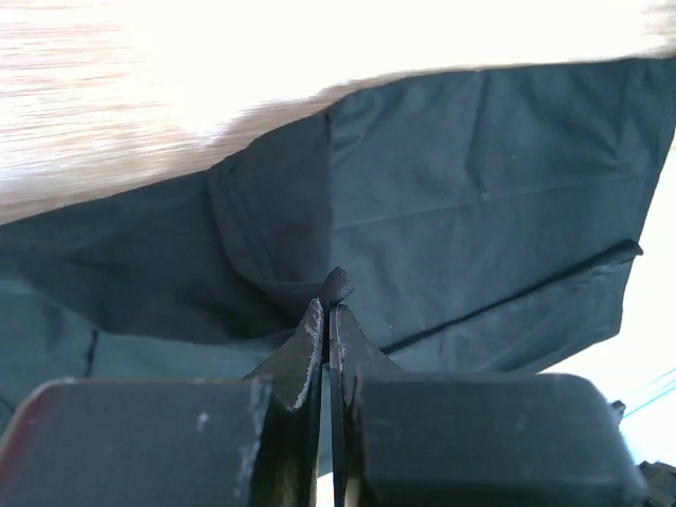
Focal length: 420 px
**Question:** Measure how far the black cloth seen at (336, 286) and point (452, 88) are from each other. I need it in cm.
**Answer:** 19.7 centimetres or so.

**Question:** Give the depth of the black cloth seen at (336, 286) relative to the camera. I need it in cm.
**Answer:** Roughly 14.5 centimetres.

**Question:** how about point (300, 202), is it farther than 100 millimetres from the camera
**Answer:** yes

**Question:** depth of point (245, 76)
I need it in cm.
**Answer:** Its depth is about 22.1 centimetres.

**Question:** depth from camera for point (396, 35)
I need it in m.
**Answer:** Looks like 0.249 metres.

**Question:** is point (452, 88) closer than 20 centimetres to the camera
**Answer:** no

